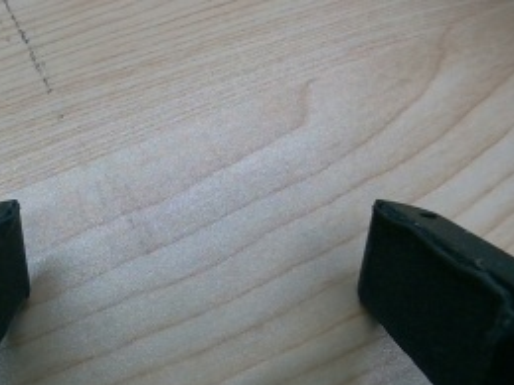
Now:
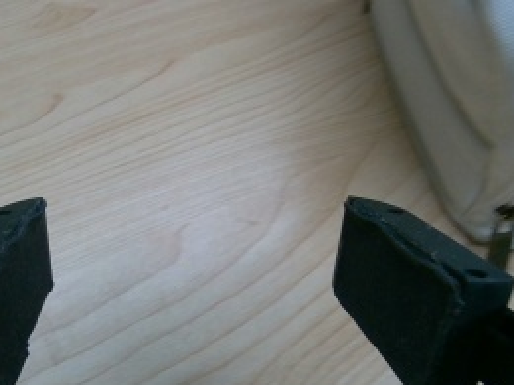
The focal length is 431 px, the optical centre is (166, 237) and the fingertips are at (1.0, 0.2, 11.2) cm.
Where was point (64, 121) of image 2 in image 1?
out of view
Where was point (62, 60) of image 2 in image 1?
out of view
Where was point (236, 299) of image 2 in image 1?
[392, 174]
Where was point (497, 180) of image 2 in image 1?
out of view
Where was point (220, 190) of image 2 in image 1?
[354, 38]
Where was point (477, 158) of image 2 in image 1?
out of view
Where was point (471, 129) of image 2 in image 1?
out of view
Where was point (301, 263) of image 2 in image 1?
[480, 131]
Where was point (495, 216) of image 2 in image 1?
out of view
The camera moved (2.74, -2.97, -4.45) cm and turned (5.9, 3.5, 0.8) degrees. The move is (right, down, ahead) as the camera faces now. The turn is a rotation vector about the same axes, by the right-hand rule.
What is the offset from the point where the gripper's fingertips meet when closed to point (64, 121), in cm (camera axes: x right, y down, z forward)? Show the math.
In image 1: out of view, so can't triangulate
Depth by eye ≈ 20.8 cm
Right of the camera = (x - centre x) * depth / focal length = (64 - 166) * 20.8 / 431 = -4.9 cm
Down from the camera = (y - centre y) * depth / focal length = (121 - 237) * 20.8 / 431 = -5.6 cm
From the fingertips = (right, down, depth) - fingertips = (-4.9, -5.6, 20.8) - (1.0, 0.2, 11.2) = (-5.9, -5.8, 9.6) cm
Would the fingertips close on that exact spot? no
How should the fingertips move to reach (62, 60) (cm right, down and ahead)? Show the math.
In image 1: out of view, so can't triangulate
Depth by eye ≈ 23.1 cm
Right of the camera = (x - centre x) * depth / focal length = (62 - 166) * 23.1 / 431 = -5.6 cm
Down from the camera = (y - centre y) * depth / focal length = (60 - 237) * 23.1 / 431 = -9.5 cm
From the fingertips = (right, down, depth) - fingertips = (-5.6, -9.5, 23.1) - (1.0, 0.2, 11.2) = (-6.6, -9.7, 11.9) cm
Would the fingertips close on that exact spot? no
